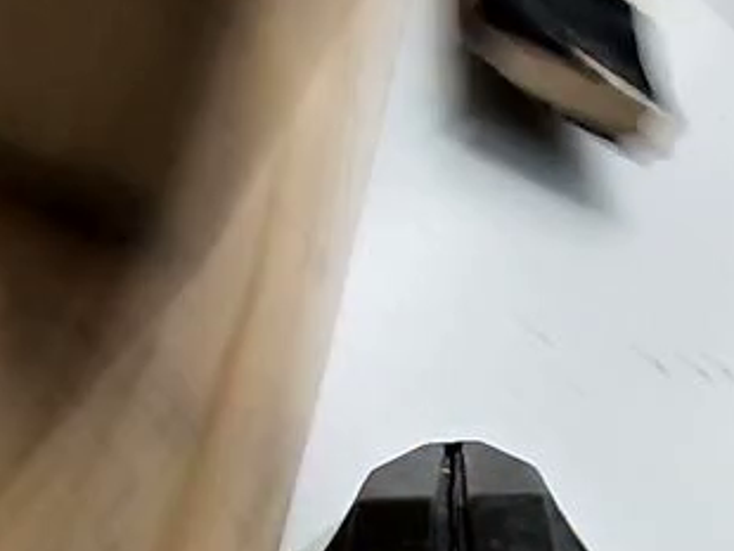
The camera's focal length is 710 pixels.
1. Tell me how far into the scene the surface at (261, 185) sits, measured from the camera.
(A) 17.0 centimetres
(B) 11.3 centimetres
(B)
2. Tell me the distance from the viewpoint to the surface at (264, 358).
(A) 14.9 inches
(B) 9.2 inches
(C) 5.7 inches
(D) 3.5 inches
(D)
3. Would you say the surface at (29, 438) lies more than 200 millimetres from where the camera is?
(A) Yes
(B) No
(B)
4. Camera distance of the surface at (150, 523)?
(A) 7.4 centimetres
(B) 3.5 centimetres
(A)
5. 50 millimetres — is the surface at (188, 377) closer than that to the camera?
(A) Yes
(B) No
(B)
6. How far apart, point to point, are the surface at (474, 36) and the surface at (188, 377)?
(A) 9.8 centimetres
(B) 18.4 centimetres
(A)
